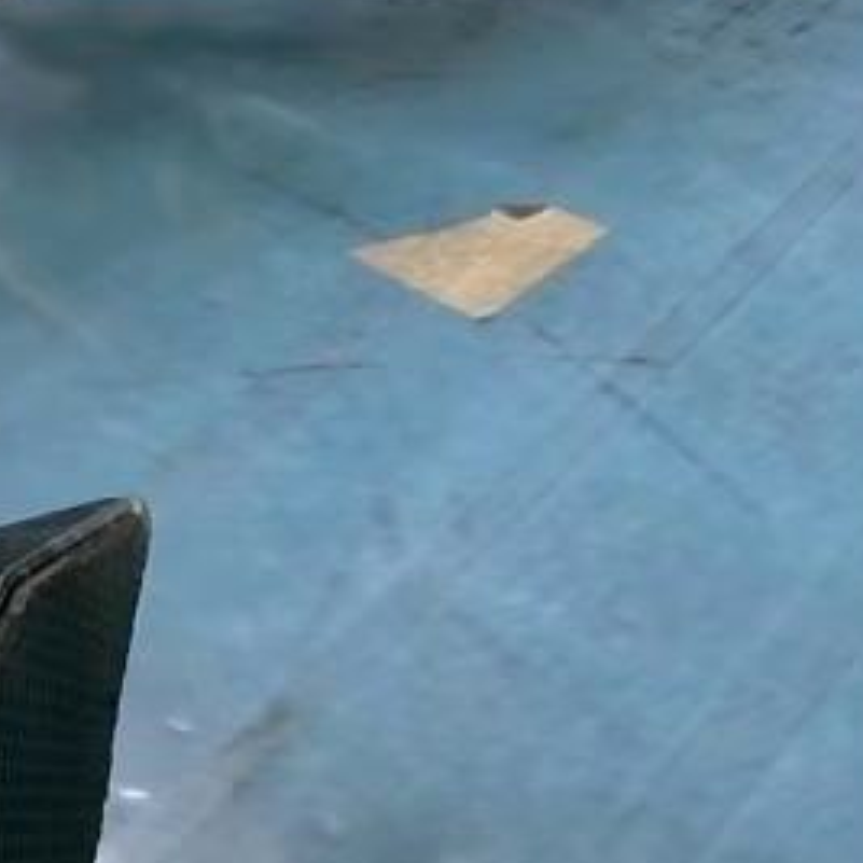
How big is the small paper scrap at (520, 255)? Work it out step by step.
Actual size: about 2.8 cm
Opposite edges: (405, 286), (602, 234)
Size in the image = sqrt((602 - 405)^2 + (286 - 234)^2) = 204 px
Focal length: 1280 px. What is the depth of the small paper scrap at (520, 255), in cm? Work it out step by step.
Depth = focal length * actual size / size in the image = 1280 * 2.8 / 204 = 17.6 cm
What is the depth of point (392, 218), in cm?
18.9
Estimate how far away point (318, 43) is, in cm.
22.6
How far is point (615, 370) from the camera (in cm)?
16.1
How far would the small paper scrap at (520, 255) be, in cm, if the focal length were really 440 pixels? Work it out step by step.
Depth = focal length * actual size / size in the image = 440 * 2.8 / 204 = 6.0 cm
